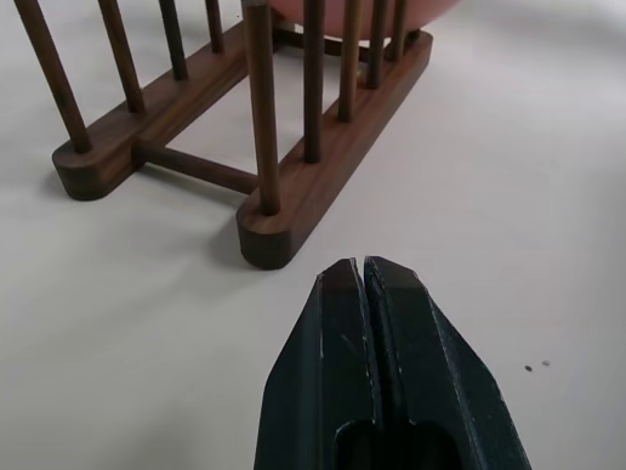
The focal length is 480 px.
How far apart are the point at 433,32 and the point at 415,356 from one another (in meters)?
0.341

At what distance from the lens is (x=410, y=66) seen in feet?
0.933

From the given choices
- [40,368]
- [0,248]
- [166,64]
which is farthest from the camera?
[166,64]

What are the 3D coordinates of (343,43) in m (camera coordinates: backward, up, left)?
(-0.208, 0.083, -0.013)

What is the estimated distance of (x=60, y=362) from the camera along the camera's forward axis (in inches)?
6.23

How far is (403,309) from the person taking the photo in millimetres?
75

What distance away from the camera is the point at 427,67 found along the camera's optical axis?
1.037ft

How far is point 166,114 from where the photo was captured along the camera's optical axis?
24.4 centimetres

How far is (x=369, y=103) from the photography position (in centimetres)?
24.8

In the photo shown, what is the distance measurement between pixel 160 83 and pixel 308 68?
0.377 feet

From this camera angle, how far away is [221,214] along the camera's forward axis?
0.213 m

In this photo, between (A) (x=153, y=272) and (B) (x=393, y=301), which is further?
(A) (x=153, y=272)

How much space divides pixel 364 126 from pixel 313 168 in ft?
0.144

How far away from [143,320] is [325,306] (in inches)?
4.46

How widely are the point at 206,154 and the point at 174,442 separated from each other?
14.7cm

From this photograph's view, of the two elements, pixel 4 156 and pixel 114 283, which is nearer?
pixel 114 283

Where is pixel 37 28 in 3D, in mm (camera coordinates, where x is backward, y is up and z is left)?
(-177, 76, 102)

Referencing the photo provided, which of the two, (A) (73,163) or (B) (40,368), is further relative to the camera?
(A) (73,163)

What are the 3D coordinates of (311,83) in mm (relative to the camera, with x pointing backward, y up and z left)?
(-185, 58, 1)

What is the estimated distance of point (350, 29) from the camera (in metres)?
0.204

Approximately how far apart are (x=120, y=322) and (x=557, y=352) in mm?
151

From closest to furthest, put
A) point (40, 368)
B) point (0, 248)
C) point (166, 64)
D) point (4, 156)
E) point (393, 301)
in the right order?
point (393, 301)
point (40, 368)
point (0, 248)
point (4, 156)
point (166, 64)

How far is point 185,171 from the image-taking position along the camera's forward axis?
22.1 cm
